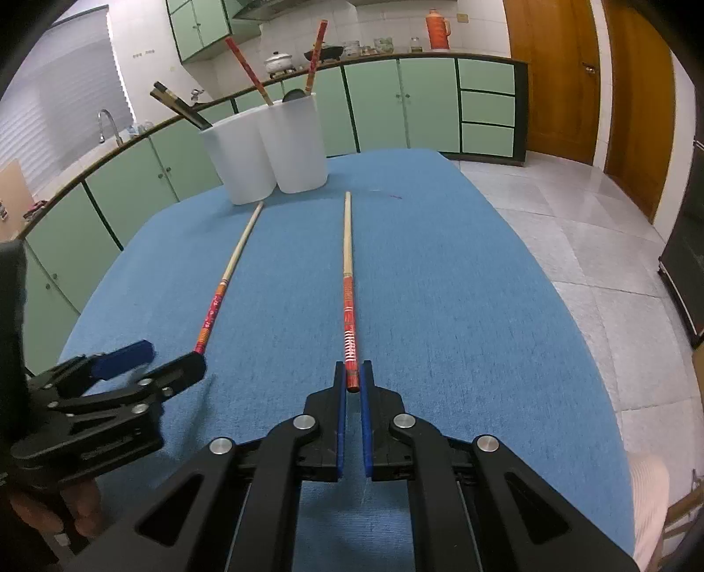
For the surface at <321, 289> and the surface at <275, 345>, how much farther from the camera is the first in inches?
1.1 in
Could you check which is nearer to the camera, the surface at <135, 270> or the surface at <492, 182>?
the surface at <135, 270>
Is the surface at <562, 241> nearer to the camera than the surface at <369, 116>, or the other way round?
the surface at <562, 241>
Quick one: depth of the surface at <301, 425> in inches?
3.0 in
